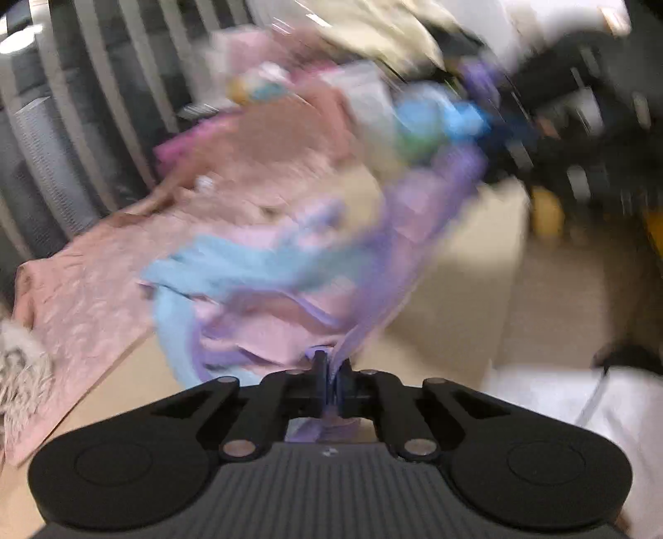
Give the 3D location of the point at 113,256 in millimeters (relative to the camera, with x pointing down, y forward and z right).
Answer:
(-51, 500, -427)

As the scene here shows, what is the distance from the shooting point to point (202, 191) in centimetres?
48.6

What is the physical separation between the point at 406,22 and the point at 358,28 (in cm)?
11.7

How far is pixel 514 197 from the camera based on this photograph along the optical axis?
27.1cm

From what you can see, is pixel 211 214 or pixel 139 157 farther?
pixel 139 157

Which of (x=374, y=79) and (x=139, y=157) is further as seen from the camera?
(x=139, y=157)

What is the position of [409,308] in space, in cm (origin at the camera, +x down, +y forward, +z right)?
(1.8, 21.1, 5.4)

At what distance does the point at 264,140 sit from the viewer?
487mm

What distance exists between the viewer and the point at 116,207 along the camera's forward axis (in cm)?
67.7

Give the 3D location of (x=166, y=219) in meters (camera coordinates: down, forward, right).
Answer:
(-0.123, 0.535, -0.320)

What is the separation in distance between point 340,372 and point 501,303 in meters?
0.13

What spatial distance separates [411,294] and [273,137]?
38.8 centimetres

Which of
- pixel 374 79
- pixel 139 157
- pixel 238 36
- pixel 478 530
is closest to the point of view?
pixel 478 530

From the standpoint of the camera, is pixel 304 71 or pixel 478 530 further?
pixel 304 71

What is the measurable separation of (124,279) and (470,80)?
0.70 meters

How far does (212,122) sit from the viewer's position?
0.58m

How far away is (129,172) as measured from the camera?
0.70 metres

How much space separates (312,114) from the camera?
0.41 metres

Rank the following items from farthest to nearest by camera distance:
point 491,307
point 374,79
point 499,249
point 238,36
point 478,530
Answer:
1. point 238,36
2. point 374,79
3. point 499,249
4. point 491,307
5. point 478,530

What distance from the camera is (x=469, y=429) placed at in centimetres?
6.0

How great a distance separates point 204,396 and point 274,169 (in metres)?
0.47

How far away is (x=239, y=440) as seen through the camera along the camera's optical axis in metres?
0.06

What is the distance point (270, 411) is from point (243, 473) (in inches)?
1.09
